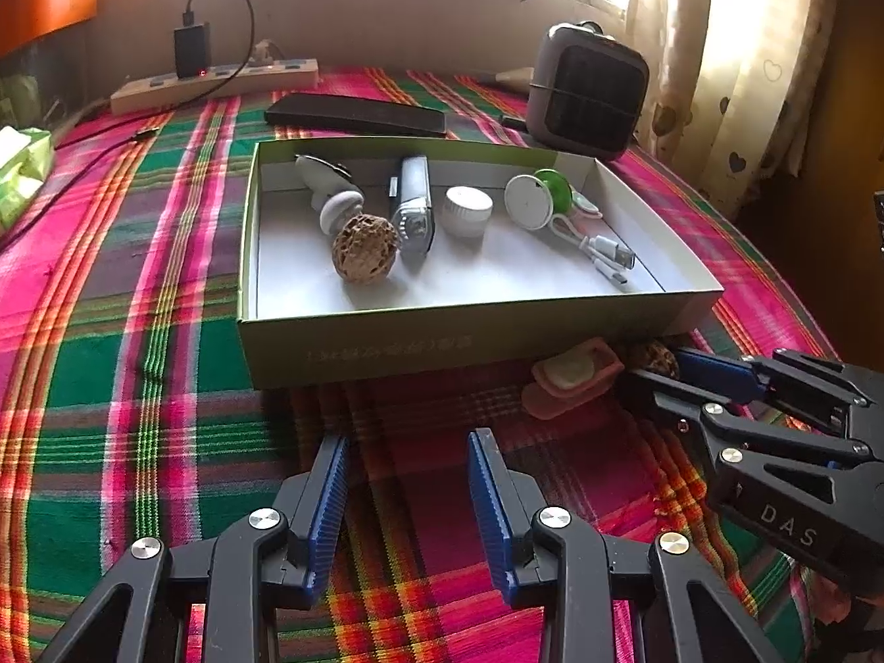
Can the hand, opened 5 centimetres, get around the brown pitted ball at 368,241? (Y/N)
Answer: Y
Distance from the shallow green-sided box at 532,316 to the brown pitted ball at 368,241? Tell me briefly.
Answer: About 7.2 centimetres, straight-line.
